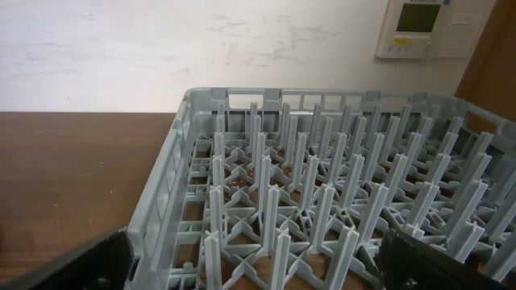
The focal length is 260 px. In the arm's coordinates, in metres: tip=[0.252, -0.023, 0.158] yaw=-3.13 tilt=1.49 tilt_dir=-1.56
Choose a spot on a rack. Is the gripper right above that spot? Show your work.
Rack: at (322, 202)
Spot straight below the gripper: below the picture
Offset right in the picture ≈ 0.070 m
Offset up in the picture ≈ 0.132 m
Picture right, in the arm's axes = (cos(yaw), sin(yaw)) = (cos(-3.13), sin(-3.13)) = (-1.000, -0.012)
Picture up, in the arm's axes = (-sin(yaw), cos(yaw)) = (0.012, -1.000)
Move = offset right × picture right + offset up × picture up = 0.070 × (-1.000, -0.012) + 0.132 × (0.012, -1.000) = (-0.068, -0.133) m
New position = tip + move = (0.252, -0.023) + (-0.068, -0.133) = (0.184, -0.156) m
Distance to move = √((-0.068)² + (-0.133)²) = 0.149 m
Lined up (within 0.02 m)? 0.149 ≥ 0.02, so no
